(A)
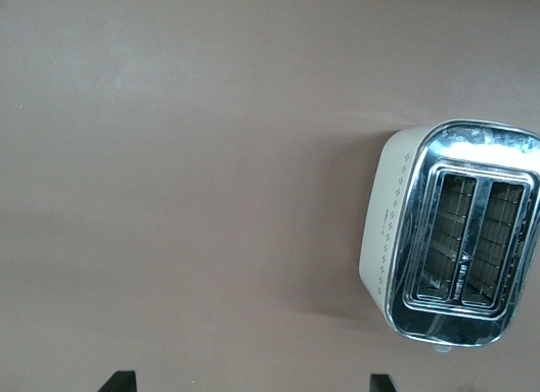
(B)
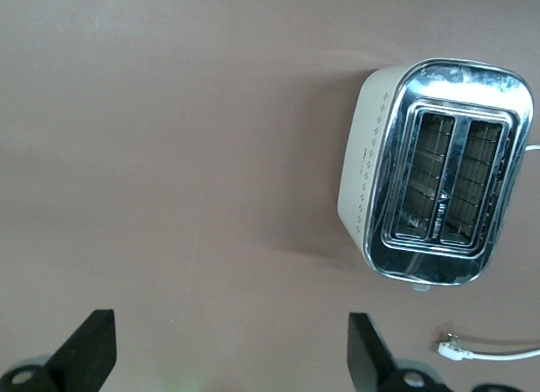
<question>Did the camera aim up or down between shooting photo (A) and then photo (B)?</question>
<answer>down</answer>
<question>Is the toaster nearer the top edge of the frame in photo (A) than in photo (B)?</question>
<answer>no</answer>
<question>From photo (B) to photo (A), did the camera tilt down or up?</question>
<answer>up</answer>
